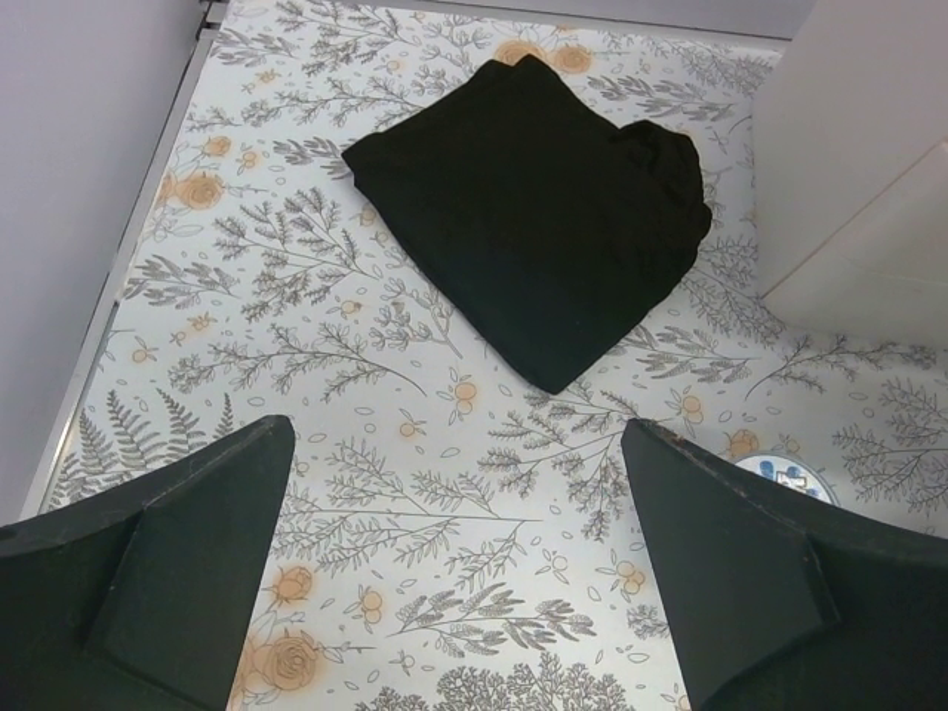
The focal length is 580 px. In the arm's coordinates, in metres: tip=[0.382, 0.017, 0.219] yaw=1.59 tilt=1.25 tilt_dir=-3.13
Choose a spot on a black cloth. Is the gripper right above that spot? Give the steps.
Black cloth: at (533, 224)
Spot straight below the gripper: (451, 518)
Offset right in the picture ≈ 0.051 m
Offset up in the picture ≈ 0.181 m
Picture right, in the arm's axes = (cos(yaw), sin(yaw)) = (cos(1.59), sin(1.59)) = (-0.019, 1.000)
Picture up, in the arm's axes = (-sin(yaw), cos(yaw)) = (-1.000, -0.019)
Move = offset right · picture right + offset up · picture up = 0.051 · (-0.019, 1.000) + 0.181 · (-1.000, -0.019) = (-0.182, 0.048) m
New position = tip + move = (0.382, 0.017) + (-0.182, 0.048) = (0.200, 0.065) m
Length of the move = √((-0.182)² + 0.048²) = 0.188 m
Lined up (within 0.02 m)? 0.188 ≥ 0.02, so no
